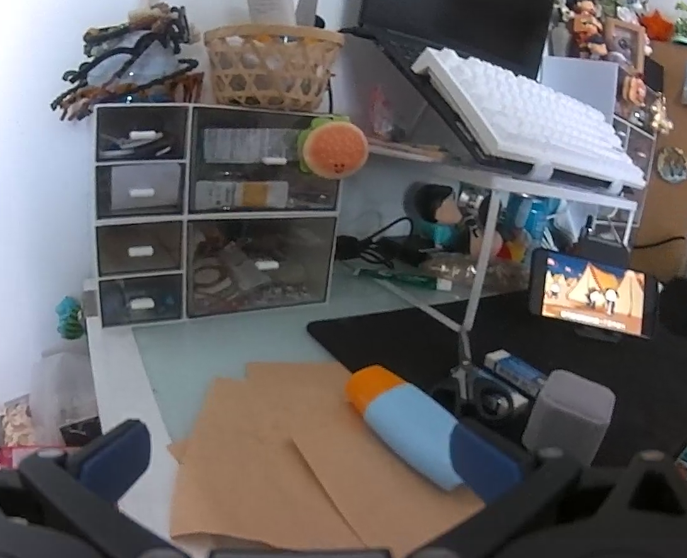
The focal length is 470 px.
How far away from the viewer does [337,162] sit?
371 mm

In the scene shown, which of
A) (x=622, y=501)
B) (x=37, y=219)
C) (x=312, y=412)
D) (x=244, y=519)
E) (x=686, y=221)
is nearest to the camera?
(x=622, y=501)

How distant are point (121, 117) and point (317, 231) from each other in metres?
0.198

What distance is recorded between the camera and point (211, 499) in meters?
0.190

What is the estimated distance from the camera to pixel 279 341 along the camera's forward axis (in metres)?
0.365

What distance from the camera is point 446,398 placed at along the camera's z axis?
0.970 ft

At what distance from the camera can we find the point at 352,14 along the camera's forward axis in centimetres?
50.6

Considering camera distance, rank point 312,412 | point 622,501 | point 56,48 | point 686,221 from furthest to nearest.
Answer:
point 686,221 > point 56,48 > point 312,412 > point 622,501

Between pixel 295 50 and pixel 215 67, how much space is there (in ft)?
0.216

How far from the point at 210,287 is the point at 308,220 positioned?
10.4 centimetres

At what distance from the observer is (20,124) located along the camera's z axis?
36.1 centimetres

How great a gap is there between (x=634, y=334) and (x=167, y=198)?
474mm

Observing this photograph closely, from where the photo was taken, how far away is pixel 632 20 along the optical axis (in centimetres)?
60.8

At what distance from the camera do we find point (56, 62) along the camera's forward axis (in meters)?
0.359

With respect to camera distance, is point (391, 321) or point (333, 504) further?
point (391, 321)

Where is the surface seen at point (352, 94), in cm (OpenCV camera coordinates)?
(1.4, -23.1, 54.8)

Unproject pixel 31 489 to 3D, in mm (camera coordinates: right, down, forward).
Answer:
(-60, 40, 68)

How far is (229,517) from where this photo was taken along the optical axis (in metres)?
0.183

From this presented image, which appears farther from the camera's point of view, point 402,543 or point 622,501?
point 402,543

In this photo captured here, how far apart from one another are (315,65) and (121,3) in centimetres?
22.9

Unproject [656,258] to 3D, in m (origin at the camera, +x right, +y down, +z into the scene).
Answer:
(0.621, -0.052, 0.766)

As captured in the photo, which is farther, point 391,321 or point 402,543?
point 391,321

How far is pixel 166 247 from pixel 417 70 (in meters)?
0.280
